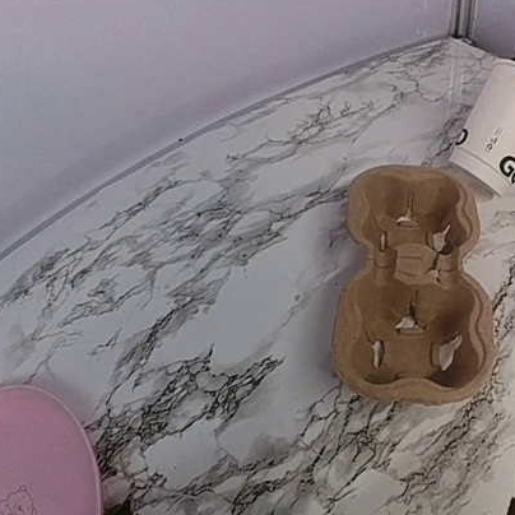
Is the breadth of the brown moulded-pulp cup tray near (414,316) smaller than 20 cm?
Yes
